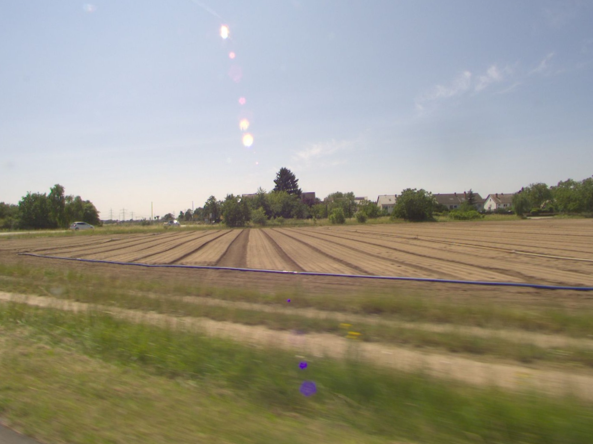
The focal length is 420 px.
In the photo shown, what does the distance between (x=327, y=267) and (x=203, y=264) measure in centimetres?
512

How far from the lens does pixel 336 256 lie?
64.7 feet

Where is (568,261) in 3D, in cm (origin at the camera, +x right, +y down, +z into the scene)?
(971, 139, 1570)

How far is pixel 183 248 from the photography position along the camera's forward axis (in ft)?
89.0

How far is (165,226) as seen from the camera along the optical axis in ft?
257

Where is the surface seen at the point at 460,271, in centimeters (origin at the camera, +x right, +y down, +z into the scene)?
(503, 148, 1334)

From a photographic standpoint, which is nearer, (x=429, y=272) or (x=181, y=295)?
(x=181, y=295)

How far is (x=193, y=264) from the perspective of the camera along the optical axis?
16.9 meters

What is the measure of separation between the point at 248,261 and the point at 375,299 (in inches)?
404

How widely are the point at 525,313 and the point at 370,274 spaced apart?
698 cm

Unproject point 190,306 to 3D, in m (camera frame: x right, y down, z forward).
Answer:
(-1.96, 1.49, 7.60)

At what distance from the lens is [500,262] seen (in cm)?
1595

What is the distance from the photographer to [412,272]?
43.7ft

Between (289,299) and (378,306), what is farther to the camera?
(289,299)

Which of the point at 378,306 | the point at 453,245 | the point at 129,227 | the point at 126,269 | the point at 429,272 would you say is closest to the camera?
the point at 378,306

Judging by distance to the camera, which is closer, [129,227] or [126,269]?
[126,269]

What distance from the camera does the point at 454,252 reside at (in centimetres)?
2112

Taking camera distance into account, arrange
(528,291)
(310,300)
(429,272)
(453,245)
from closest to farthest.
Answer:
(310,300) < (528,291) < (429,272) < (453,245)

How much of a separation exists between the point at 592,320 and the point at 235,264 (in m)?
12.1

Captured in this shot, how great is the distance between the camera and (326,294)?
8.48m

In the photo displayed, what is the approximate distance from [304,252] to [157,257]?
750 centimetres

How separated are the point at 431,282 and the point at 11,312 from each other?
9.56 metres

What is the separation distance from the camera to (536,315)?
664 centimetres
